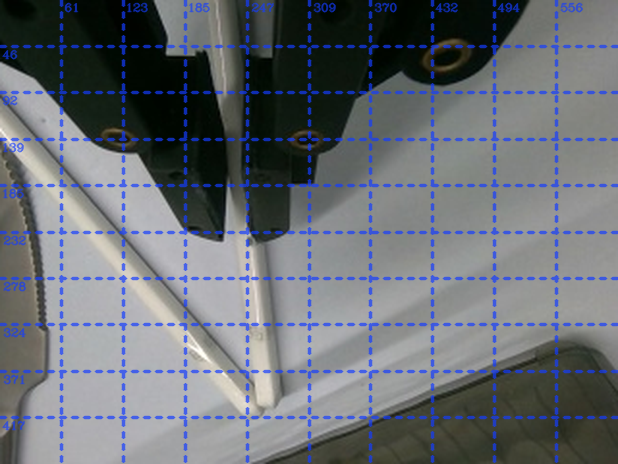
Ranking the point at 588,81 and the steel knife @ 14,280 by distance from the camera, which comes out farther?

Farther: the steel knife @ 14,280

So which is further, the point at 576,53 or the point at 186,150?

The point at 576,53 is further.

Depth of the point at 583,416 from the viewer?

Close to 4.2 inches.

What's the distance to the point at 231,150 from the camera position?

That's 3.7 inches.

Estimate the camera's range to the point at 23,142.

Roughly 4.5 inches.

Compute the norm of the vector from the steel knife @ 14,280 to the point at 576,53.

~6.8 inches

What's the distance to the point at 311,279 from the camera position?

Roughly 5.0 inches.

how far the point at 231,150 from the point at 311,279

Just about 2.0 inches.

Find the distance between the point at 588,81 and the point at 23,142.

~5.7 inches

